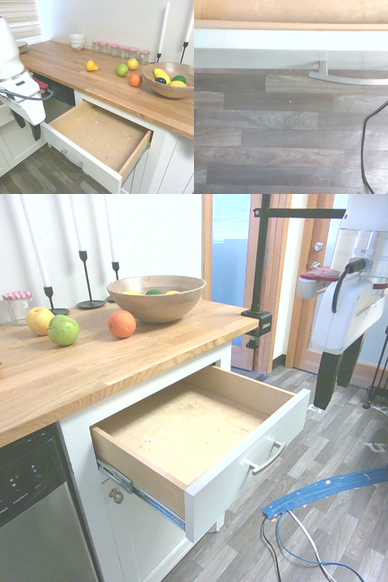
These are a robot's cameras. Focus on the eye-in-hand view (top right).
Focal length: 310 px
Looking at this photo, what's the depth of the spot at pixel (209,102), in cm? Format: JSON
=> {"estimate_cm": 113.2}
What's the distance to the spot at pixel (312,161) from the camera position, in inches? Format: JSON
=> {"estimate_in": 43.9}
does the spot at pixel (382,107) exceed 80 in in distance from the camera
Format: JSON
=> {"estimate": false}
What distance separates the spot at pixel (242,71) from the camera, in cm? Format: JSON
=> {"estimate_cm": 113.6}
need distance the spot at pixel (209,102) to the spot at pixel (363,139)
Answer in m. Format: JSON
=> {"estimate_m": 0.571}
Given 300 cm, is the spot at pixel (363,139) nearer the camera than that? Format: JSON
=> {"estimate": true}
